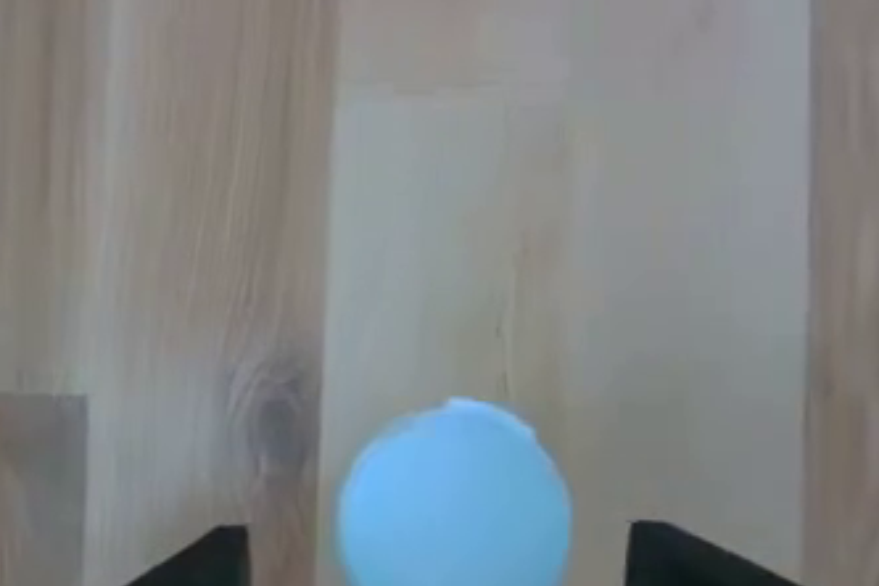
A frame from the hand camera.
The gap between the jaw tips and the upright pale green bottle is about 1.7cm.
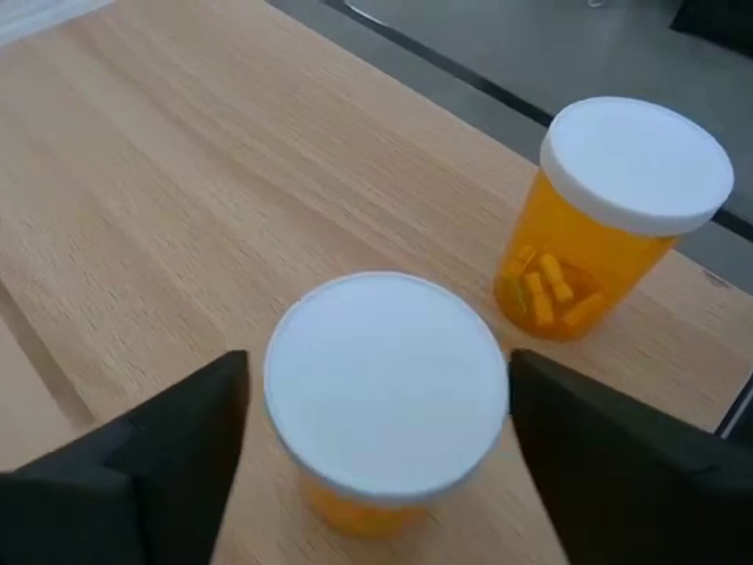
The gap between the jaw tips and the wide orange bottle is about 2.3cm.
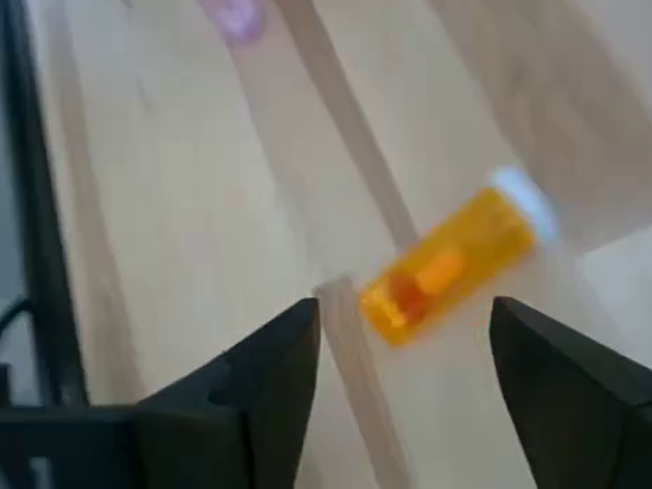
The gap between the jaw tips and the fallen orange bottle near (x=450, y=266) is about 4.2cm.
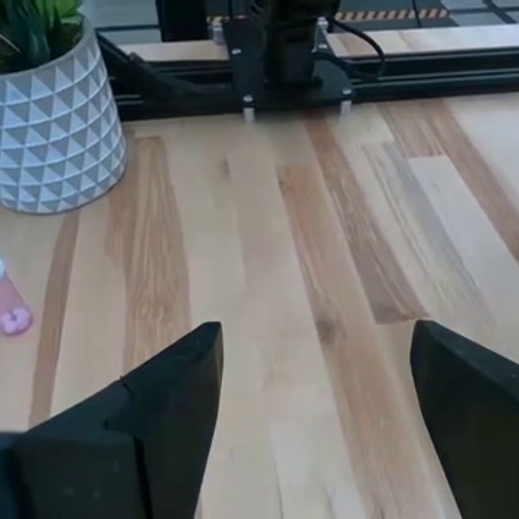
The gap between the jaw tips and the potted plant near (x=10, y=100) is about 31.6cm.
